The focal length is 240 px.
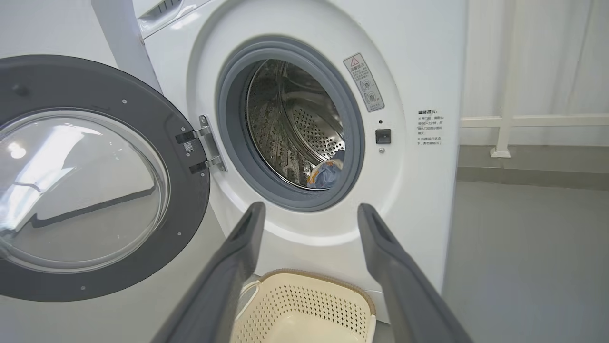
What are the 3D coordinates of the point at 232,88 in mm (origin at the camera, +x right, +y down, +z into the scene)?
(-141, -160, 452)

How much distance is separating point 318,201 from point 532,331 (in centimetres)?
50.7

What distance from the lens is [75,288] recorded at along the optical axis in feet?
1.393

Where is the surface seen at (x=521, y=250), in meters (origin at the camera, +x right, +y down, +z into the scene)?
(0.600, 0.220, 0.626)

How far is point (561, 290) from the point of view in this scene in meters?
0.501

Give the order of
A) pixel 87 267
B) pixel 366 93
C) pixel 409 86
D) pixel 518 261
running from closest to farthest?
pixel 409 86
pixel 366 93
pixel 87 267
pixel 518 261

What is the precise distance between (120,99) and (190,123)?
0.134 m

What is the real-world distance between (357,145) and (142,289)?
0.856 meters

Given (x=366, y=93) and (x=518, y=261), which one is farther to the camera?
(x=518, y=261)

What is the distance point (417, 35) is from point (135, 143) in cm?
47.7

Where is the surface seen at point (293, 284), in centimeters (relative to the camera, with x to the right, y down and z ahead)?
(-2.9, 26.7, 54.9)

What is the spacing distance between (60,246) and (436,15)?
669 millimetres

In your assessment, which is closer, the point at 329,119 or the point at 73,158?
the point at 73,158

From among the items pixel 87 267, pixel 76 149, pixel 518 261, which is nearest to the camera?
pixel 76 149

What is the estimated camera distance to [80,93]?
1.204 ft

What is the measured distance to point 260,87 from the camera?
577mm

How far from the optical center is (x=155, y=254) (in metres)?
0.501

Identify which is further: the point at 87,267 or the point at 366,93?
the point at 87,267

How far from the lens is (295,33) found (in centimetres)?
33.4

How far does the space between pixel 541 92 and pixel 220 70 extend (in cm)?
111.0

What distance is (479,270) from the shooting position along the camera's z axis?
59.5 cm

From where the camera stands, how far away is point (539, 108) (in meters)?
0.844

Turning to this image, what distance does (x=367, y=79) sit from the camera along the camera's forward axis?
1.037 feet
